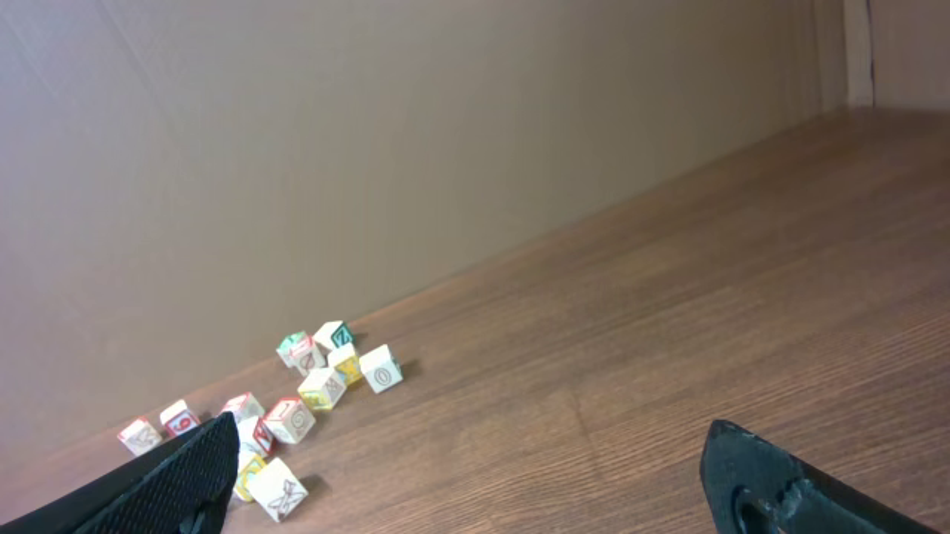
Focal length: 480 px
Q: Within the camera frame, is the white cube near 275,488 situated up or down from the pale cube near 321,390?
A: down
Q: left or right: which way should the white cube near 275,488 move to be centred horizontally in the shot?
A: right
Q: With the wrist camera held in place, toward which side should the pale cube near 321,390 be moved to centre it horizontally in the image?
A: right
